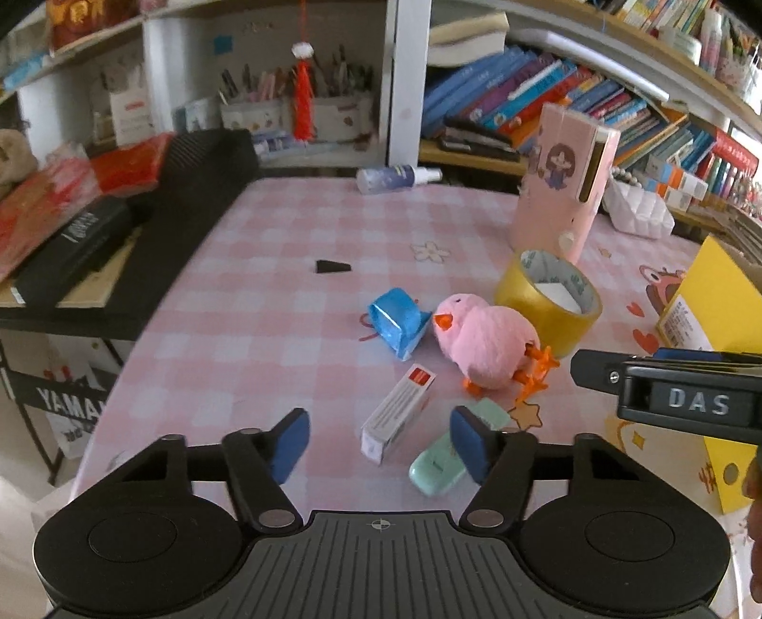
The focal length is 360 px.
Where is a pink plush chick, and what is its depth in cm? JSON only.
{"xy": [486, 345], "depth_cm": 20.9}
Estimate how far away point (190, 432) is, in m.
0.19
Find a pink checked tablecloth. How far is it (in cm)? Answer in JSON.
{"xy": [267, 267], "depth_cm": 31.5}
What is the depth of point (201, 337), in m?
0.25
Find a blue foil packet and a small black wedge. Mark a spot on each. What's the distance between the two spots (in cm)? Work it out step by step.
Blue foil packet: pixel (398, 324), depth ≈ 24.4 cm
Small black wedge: pixel (332, 267), depth ≈ 31.3 cm
Difference across the image ≈ 7.6 cm
Depth difference = 31.3 - 24.4 = 6.9 cm
Distance = √(difference across the image² + depth difference²) = √(7.6² + 6.9²) = 10.3 cm
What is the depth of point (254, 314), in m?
0.27
